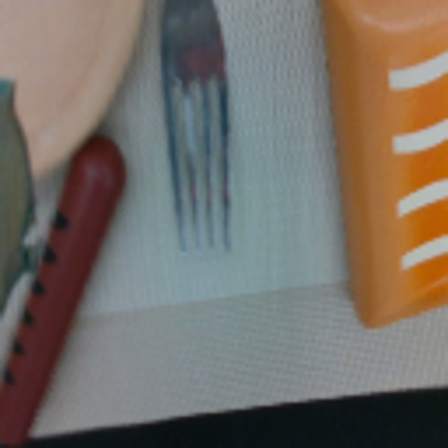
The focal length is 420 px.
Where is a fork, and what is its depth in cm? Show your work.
Pixel: (194, 124)
Edges: (171, 126), (227, 124)
Size in the image = sqrt((227 - 171)^2 + (126 - 124)^2) = 56 px
Physical size ≈ 2.3 cm
Depth = focal length * physical size / size in the image = 420 * 2.3 / 56 = 17.2 cm
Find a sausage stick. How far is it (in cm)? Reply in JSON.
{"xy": [54, 281], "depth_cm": 18.3}
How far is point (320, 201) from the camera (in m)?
0.187
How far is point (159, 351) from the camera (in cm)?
20.6
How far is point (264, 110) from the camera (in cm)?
17.6
